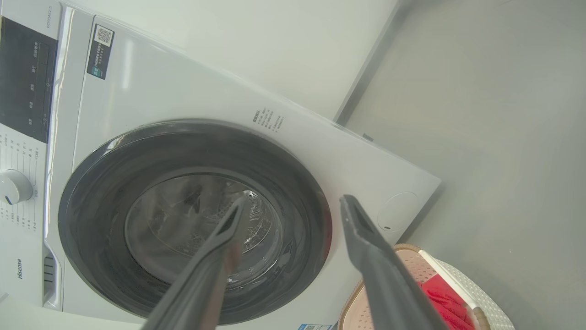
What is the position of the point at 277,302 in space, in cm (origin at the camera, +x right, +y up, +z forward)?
(-3.7, -27.3, 51.6)

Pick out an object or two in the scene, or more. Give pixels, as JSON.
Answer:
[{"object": "basket", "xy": [412, 266]}]

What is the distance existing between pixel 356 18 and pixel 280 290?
3.166 ft

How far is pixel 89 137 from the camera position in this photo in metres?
0.339

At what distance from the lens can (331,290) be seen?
1.937 ft

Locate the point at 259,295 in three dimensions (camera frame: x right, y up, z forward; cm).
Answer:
(-7.7, -25.8, 51.9)

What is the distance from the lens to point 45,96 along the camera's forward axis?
344 millimetres

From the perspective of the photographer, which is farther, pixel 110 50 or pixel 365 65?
pixel 365 65

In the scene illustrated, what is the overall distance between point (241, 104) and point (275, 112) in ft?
0.185

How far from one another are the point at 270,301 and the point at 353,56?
0.918 m

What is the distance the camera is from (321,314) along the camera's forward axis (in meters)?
0.619

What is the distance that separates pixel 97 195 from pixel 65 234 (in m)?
0.089

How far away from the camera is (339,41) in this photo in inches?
34.10

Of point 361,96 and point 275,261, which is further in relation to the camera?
point 361,96

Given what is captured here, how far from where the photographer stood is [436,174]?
564mm

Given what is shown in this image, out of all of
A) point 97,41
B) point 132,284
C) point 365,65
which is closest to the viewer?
point 97,41

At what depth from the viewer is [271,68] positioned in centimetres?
84.8

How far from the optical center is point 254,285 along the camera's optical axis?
1.721 ft
